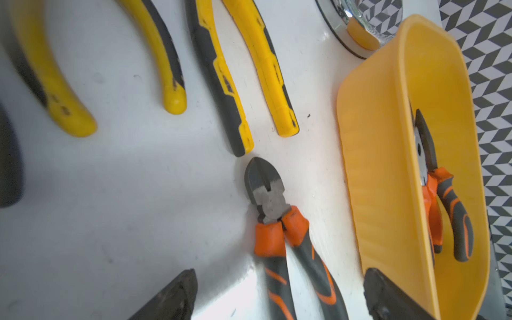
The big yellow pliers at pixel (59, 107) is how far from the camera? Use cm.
approximately 7.2cm
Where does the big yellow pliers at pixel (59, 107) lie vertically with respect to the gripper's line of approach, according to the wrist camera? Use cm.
7.7cm up
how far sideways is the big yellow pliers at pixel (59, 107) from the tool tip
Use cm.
8.5cm to the left
